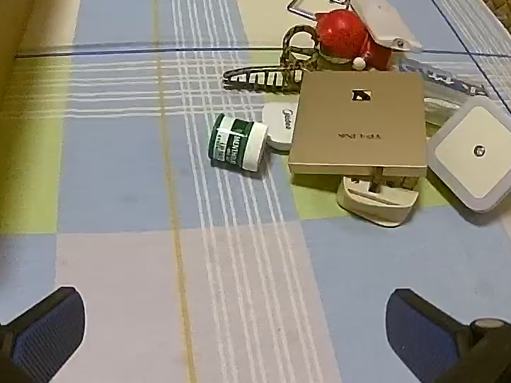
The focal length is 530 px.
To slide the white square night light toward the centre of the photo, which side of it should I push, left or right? right
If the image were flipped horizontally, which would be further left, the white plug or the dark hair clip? the white plug
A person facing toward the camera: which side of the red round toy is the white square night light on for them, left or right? left
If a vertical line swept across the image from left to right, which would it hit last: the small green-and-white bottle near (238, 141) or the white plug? the white plug
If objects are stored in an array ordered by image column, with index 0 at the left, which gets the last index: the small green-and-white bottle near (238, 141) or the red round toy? the red round toy
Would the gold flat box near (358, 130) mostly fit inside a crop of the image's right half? yes
